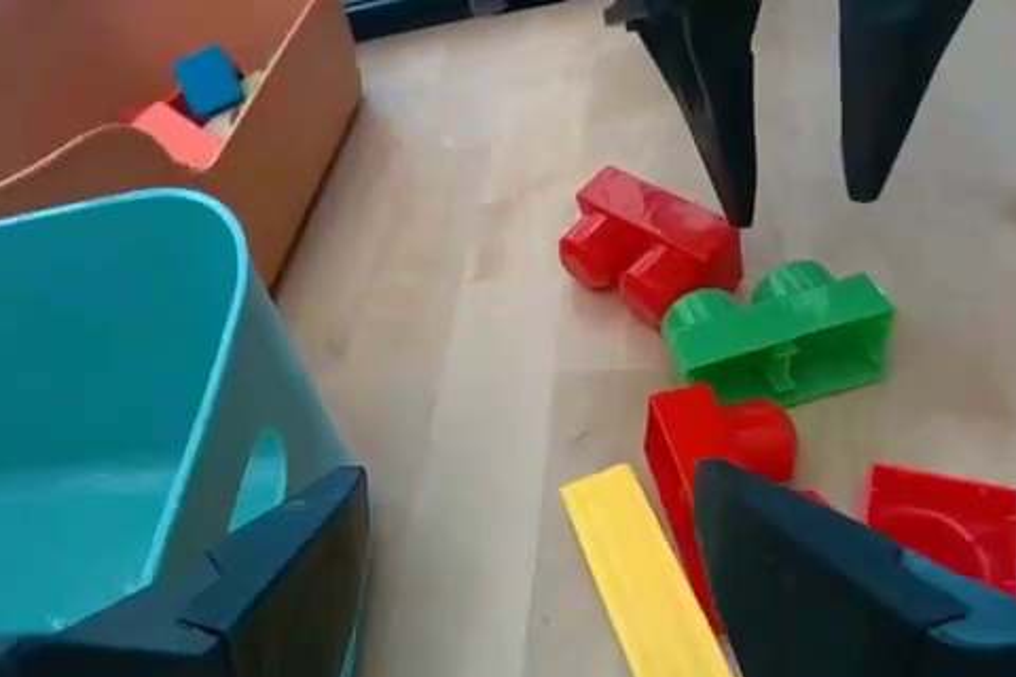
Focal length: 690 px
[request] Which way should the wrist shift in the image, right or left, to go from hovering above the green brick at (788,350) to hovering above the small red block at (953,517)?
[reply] Right.
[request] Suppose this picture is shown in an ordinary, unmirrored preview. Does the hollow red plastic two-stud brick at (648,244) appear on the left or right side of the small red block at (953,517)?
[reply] Left.
